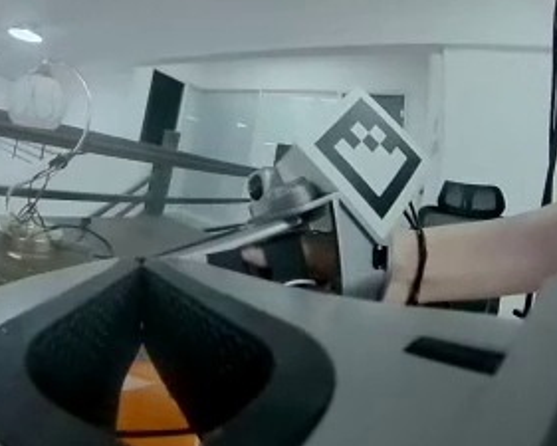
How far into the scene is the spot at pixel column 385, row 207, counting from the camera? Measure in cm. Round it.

It's about 17 cm away.

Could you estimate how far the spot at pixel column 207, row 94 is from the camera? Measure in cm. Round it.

Roughly 475 cm from the viewpoint.

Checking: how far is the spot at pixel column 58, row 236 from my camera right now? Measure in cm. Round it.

Approximately 52 cm.

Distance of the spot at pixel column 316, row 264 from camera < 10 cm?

No.

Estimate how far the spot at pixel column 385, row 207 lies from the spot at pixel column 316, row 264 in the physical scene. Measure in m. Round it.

Roughly 0.05 m in a straight line.

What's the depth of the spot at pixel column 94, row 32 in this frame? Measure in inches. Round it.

I'd estimate 119 in.

